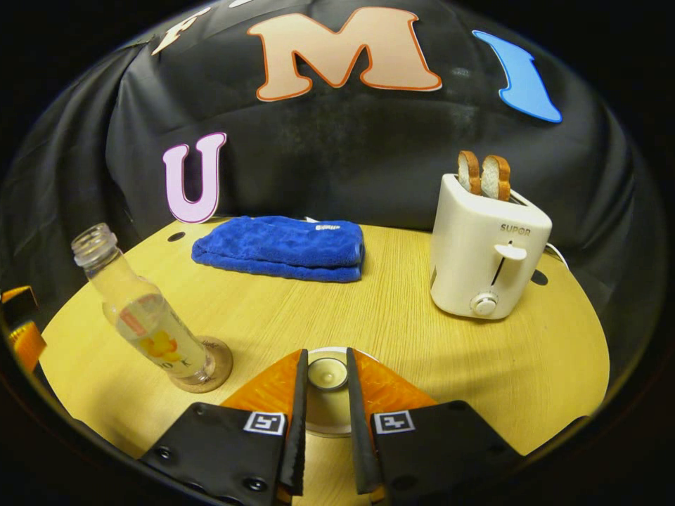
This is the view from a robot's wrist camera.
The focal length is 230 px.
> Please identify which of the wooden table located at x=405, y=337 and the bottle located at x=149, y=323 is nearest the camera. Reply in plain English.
Pretty sure it's the bottle.
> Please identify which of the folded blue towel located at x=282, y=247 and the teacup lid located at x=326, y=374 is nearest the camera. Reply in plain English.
Pretty sure it's the teacup lid.
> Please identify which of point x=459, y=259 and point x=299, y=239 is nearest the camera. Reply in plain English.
Pretty sure it's point x=459, y=259.
